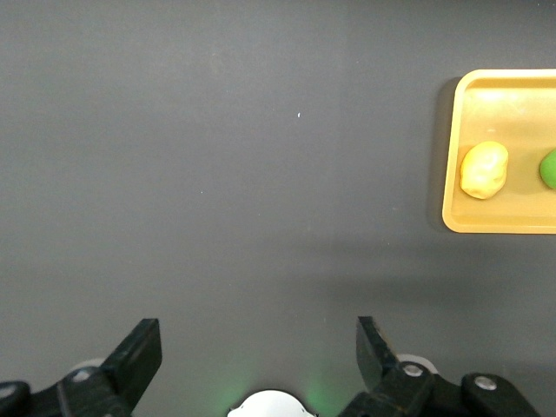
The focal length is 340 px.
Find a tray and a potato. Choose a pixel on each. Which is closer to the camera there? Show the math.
Tray: at (503, 217), depth ~ 58.6 cm
Potato: at (483, 169), depth ~ 53.0 cm
Comparison: 53.0 < 58.6
Closer: potato
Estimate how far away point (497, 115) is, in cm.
55.5
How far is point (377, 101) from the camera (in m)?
0.561
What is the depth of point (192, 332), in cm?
66.3
